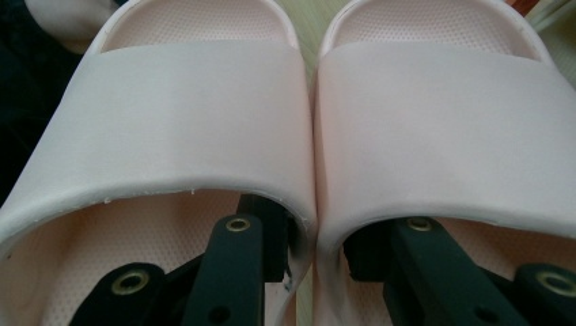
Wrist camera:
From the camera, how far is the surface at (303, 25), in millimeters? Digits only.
373

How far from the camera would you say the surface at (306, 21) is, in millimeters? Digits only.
375

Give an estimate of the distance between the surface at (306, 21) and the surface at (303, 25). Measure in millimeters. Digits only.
7

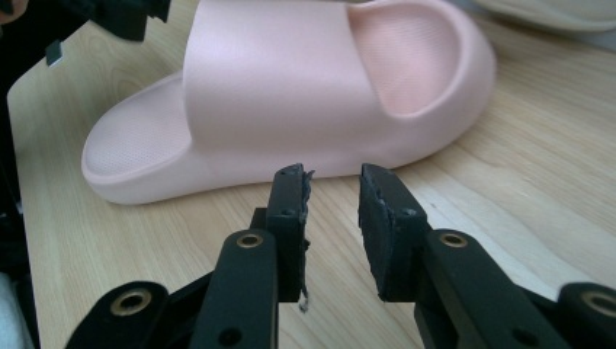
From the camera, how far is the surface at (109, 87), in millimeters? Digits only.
304

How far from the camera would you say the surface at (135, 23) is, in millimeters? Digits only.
162

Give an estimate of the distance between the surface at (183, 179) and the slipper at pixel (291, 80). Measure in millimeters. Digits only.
92

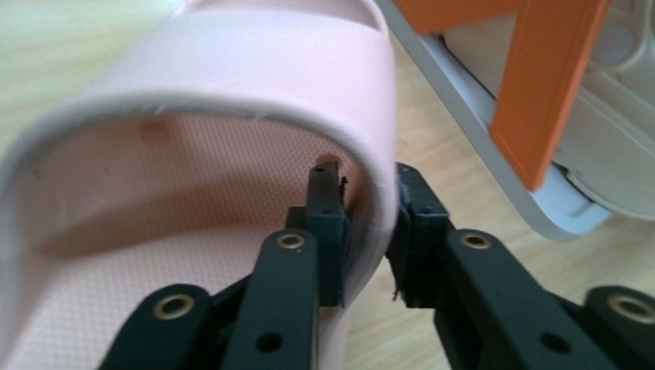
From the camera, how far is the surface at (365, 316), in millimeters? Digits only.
132

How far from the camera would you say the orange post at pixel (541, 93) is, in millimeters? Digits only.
148

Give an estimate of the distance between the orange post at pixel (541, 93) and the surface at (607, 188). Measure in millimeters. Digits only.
68

